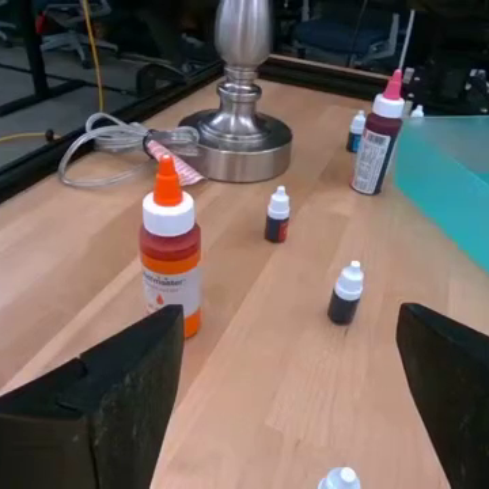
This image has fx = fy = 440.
<question>If a vertical line swept across the image from left to right, which would it hit last: the orange-topped bottle at pixel 171,230 or the tiny bottle at pixel 280,201?</question>
<answer>the tiny bottle</answer>
<question>If this image had been mistakenly mirrored left-to-right, on which side of the orange-topped bottle at pixel 171,230 would the pink-topped bottle at pixel 382,128 appear, left or right?</question>
<answer>left</answer>
<question>If this image were mirrored left-to-right, would the tiny bottle at pixel 280,201 then be to the right or left of the pink-topped bottle at pixel 382,128?</question>
<answer>right</answer>
<question>In a depth map from this camera where larger values mean farther, would the pink-topped bottle at pixel 382,128 have a larger value than the orange-topped bottle at pixel 171,230?</question>
<answer>yes</answer>
<question>If the pink-topped bottle at pixel 382,128 and the orange-topped bottle at pixel 171,230 were towed in a line straight toward the camera, would the orange-topped bottle at pixel 171,230 be in front?</question>
<answer>yes</answer>
